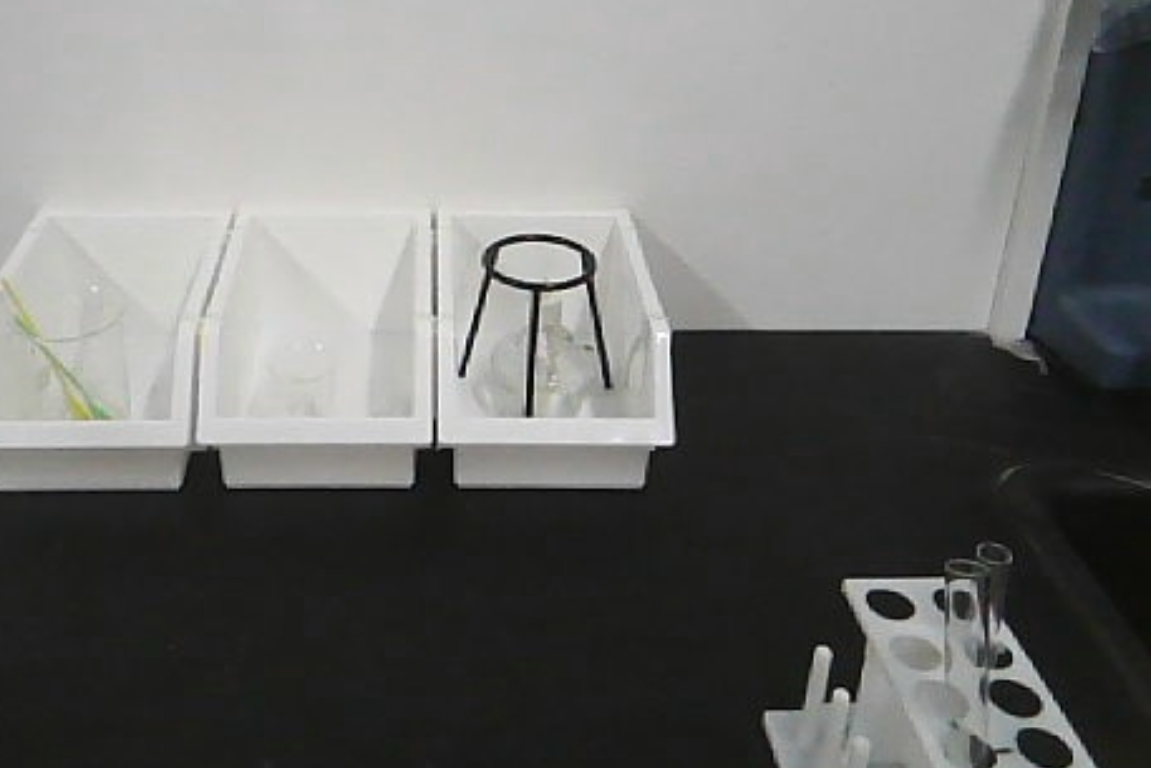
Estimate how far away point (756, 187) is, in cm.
98.0
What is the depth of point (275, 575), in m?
0.78
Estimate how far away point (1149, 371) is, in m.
0.92
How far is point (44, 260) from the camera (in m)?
0.96
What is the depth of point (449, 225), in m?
0.98
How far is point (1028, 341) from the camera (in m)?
1.01
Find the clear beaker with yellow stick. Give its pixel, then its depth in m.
(74, 310), 0.993 m
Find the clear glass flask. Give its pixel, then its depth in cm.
(567, 384), 92.0 cm
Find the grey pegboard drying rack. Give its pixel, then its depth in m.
(1139, 293), 0.985 m
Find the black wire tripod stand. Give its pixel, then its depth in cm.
(585, 273), 98.7 cm
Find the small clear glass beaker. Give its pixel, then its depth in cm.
(306, 358), 98.2 cm
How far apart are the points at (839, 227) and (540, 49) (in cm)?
29.0
